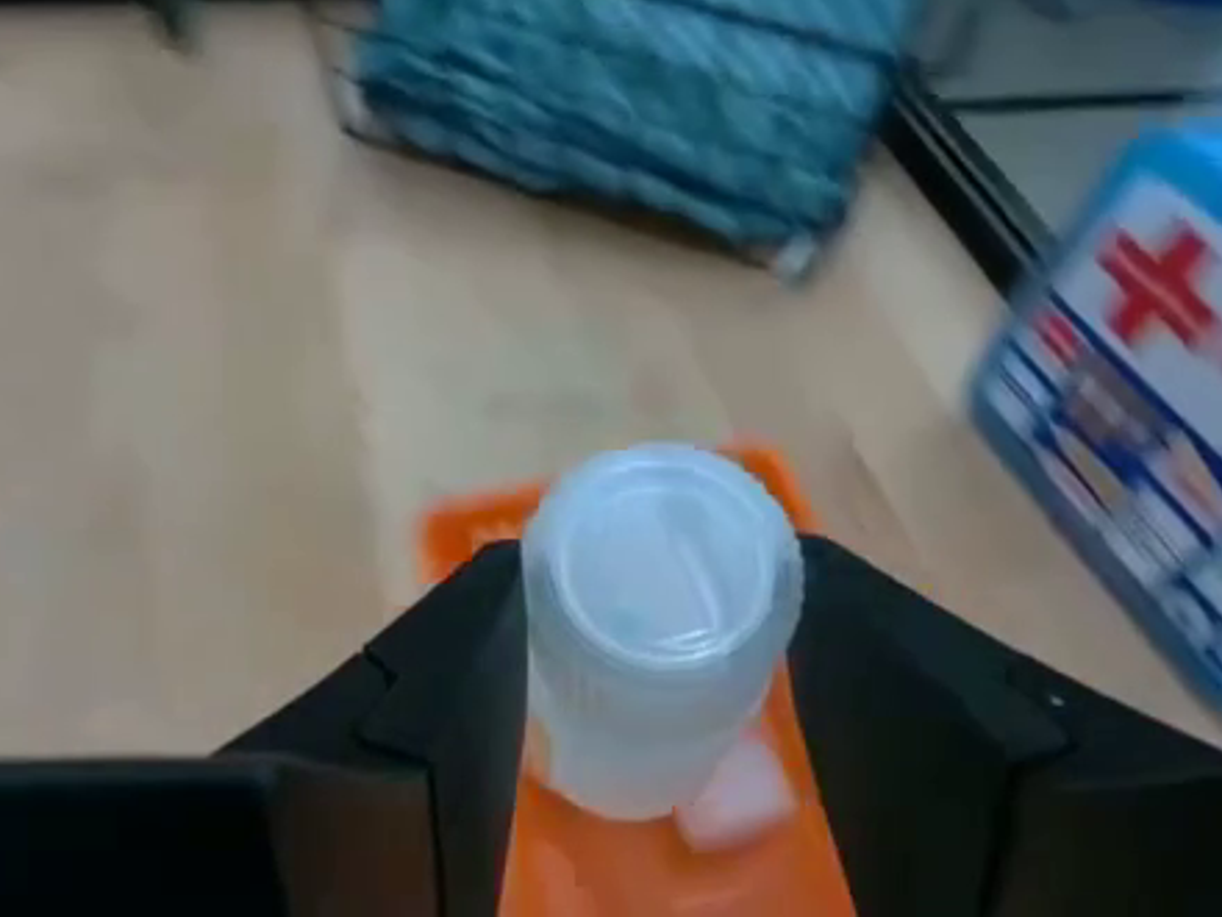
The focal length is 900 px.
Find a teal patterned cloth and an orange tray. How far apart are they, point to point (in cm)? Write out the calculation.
Teal patterned cloth: at (556, 79), depth: about 38.1 cm
Orange tray: at (595, 865), depth: about 24.6 cm
Gap across the image: about 26.8 cm
Depth gap = 38.1 - 24.6 = 13.5 cm
Total distance = sqrt(gap across the image^2 + depth gap^2) = sqrt(26.8^2 + 13.5^2) = 30.0 cm
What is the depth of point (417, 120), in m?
0.42
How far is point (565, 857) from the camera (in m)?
0.25
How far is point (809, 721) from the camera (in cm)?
9.5
